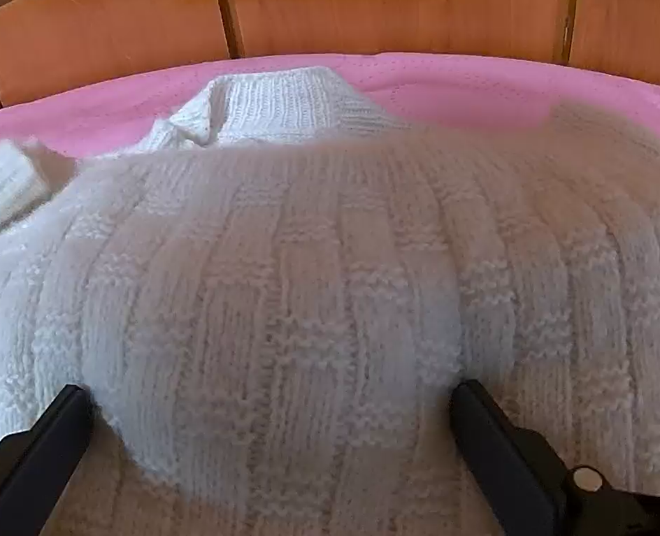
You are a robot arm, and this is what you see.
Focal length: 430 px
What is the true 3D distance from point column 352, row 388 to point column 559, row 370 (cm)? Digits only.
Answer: 6.2
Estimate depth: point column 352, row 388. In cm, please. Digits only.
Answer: 10.4
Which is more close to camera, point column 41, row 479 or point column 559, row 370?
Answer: point column 41, row 479
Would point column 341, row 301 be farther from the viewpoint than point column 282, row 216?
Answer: no
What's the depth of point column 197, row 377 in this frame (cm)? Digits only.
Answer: 10.0
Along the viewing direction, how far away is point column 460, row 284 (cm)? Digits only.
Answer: 11.5
